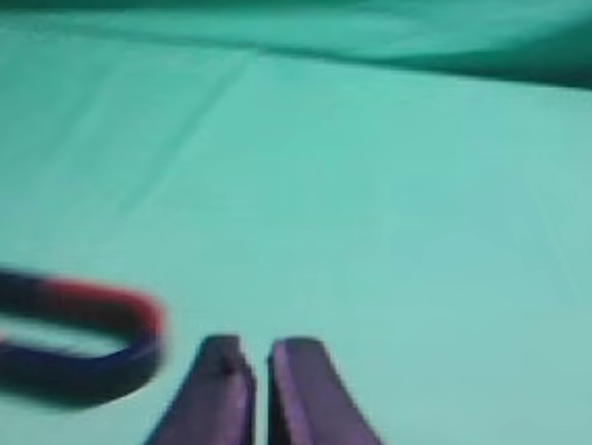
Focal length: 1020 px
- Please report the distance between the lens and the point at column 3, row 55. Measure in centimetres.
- 79.0 centimetres
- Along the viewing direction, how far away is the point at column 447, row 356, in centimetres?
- 52.4 centimetres
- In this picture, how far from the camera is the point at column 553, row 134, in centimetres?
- 68.4 centimetres
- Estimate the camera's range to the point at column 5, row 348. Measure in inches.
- 20.4 inches
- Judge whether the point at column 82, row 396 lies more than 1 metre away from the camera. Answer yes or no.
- No
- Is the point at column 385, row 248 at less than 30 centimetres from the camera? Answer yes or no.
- No
